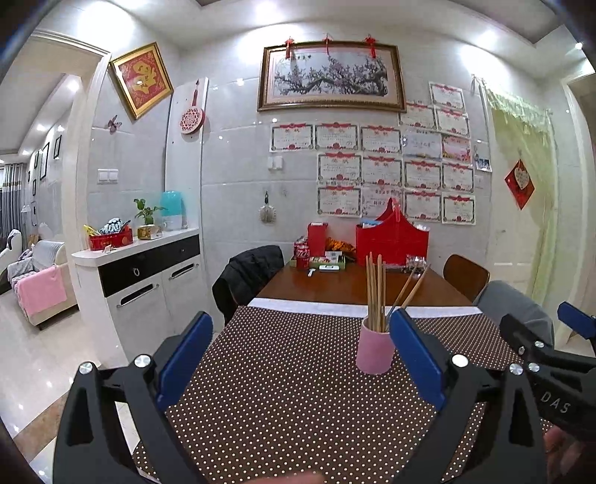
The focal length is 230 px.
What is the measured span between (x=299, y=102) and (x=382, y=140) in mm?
567

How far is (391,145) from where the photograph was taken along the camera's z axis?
121.9cm

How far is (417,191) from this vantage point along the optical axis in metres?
1.254

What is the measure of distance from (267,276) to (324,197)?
0.605m

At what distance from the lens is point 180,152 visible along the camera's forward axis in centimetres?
138.9

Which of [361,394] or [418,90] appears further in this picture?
[418,90]

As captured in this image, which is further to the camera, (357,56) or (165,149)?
(165,149)

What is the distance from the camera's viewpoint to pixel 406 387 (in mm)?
359

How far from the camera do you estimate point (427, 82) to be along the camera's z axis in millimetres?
1058

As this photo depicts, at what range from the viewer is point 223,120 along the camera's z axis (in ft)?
4.368

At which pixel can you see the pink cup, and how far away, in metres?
(373, 352), 0.398 metres

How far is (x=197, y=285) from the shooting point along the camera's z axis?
4.872ft

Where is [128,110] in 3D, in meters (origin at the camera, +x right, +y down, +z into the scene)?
(-1.079, -0.883, 0.938)

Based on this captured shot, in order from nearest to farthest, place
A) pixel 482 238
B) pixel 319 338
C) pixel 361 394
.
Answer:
pixel 361 394
pixel 319 338
pixel 482 238

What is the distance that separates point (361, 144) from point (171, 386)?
1433mm

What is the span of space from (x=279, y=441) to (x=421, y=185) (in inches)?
56.54

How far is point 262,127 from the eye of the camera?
1.312m

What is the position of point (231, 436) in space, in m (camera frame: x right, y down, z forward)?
(-0.106, 0.293, 0.260)
